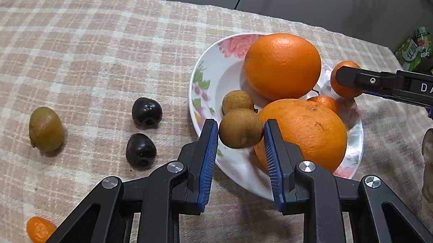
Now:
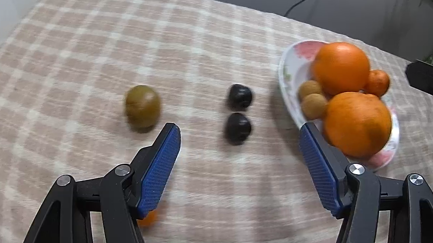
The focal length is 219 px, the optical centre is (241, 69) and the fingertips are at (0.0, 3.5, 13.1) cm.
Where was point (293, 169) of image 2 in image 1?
[213, 198]
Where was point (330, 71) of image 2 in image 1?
[263, 71]
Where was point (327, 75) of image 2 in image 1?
[261, 76]
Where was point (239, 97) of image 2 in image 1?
[142, 114]
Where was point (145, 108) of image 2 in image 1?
[43, 132]
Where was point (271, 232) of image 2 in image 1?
out of view
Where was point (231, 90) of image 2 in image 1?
[135, 106]
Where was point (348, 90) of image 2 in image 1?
[288, 94]
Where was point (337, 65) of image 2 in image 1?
[272, 64]
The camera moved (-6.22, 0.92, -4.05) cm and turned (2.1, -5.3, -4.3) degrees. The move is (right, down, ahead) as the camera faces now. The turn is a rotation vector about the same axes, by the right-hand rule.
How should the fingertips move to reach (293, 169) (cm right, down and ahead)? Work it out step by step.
Same point in image 1: (213, 198)
Lens distortion: too large to triangulate
Estimated depth ≈ 18.1 cm
Right of the camera ≈ 4.8 cm
Down from the camera ≈ 9.1 cm
Offset = (right, down, depth) - fingertips = (4.8, 9.1, 18.1) - (0.0, 3.5, 13.1) = (4.8, 5.6, 5.0) cm
Would closing now pinch that exact spot? no
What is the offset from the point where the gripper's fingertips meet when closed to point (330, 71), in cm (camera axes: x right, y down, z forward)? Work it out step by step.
Same point in image 1: (263, 71)
Lens distortion: too large to triangulate
Estimated depth ≈ 22.4 cm
Right of the camera ≈ 9.6 cm
Down from the camera ≈ 0.1 cm
Offset = (right, down, depth) - fingertips = (9.6, 0.1, 22.4) - (0.0, 3.5, 13.1) = (9.6, -3.4, 9.3) cm
Would closing now pinch that exact spot? no
